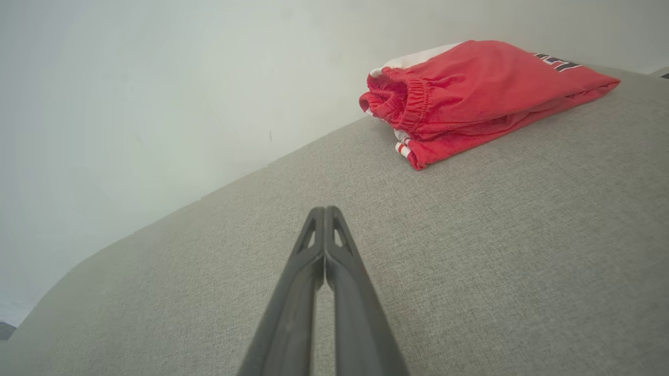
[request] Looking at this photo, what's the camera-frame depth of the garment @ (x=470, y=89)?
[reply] about 23.0 centimetres
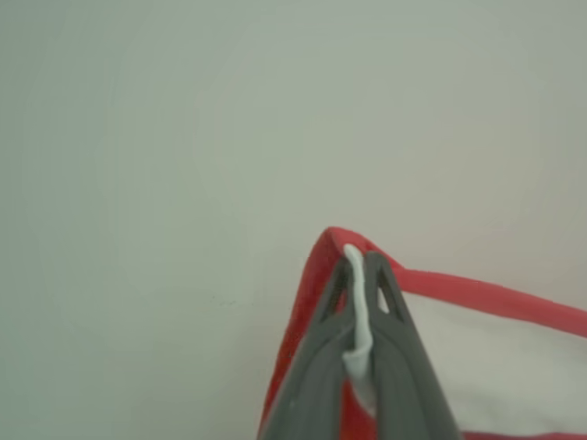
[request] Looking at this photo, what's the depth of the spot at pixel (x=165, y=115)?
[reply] about 27.3 centimetres
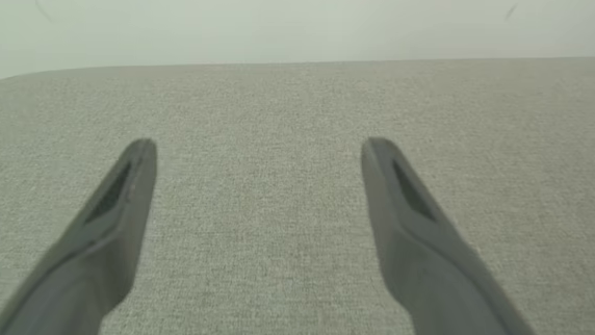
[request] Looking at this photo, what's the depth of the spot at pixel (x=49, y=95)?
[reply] about 44.1 centimetres
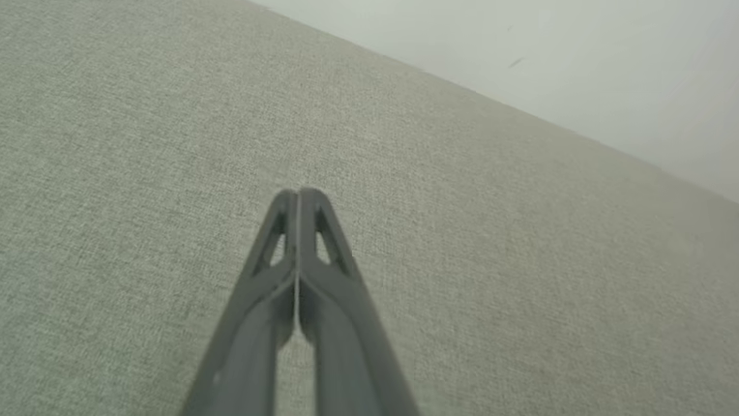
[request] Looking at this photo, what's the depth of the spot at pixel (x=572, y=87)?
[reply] about 67.2 centimetres
